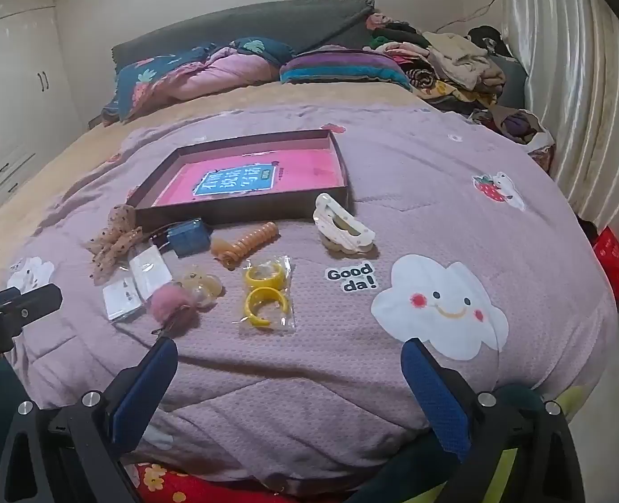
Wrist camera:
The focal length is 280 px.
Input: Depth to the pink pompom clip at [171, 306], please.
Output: 0.211 m
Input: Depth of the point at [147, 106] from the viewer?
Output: 1.143 m
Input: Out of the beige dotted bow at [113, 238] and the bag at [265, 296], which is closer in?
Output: The bag
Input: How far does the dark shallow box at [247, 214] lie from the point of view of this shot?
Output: 0.322 m
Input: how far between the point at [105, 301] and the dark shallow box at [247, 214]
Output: 0.196 m
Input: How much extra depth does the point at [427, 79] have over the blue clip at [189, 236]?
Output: 1.056 m
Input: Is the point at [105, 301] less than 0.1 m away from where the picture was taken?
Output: No
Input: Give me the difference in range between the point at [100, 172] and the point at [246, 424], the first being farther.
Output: 0.313 m
